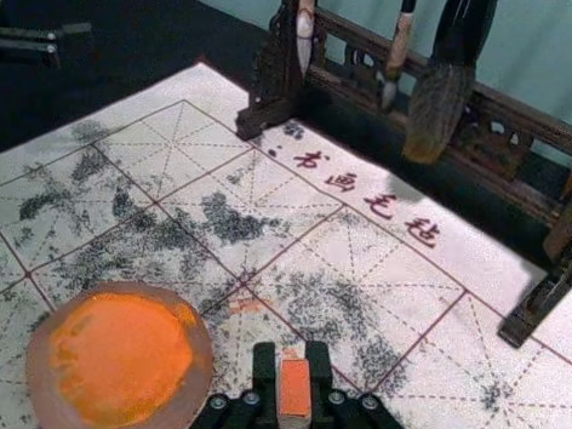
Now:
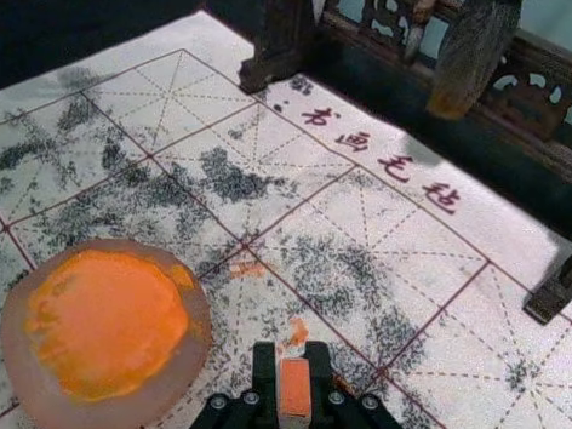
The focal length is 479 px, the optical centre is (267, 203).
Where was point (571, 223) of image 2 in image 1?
[540, 253]
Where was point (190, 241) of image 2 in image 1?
[194, 281]
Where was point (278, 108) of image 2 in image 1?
[272, 153]
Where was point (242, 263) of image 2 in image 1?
[241, 300]
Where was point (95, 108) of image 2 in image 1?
[105, 159]
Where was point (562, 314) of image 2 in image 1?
[534, 337]
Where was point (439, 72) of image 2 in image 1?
[410, 122]
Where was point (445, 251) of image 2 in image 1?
[425, 282]
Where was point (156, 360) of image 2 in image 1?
[164, 391]
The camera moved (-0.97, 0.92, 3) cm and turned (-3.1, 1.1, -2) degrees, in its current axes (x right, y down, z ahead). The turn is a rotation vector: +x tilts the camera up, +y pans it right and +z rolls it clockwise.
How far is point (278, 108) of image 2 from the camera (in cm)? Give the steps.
Same point in image 1: (272, 153)
Lens distortion: small
Without the rotation = (272, 153) rotated by (3.1, -1.1, 2) degrees = (265, 127)
Disparity in y = 127 − 108 = 19 px
Pixels from centre = 127 − 203 = -76 px
Depth = (focal length × move down − pixels from centre × move ahead) / disparity = (479 × 0.92 − (-76) × 3) / 19 = (440.68 − (-228)) / 19 = 668.68 / 19 = 35.2 cm
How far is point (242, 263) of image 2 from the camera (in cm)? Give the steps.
Same point in image 1: (241, 300)
Lens distortion: small
Without the rotation = (241, 300) rotated by (3.1, -1.1, 2) degrees = (229, 272)
Disparity in x = 229 − 242 = -13 px
Pixels from centre = 229 − 267 = -38 px
Depth = (focal length × move right − pixels from centre × move ahead) / disparity = (479 × (-0.97) − (-38) × 3) / (-13) = (-464.63 − (-114)) / (-13) = -350.63 / (-13) = 27.0 cm
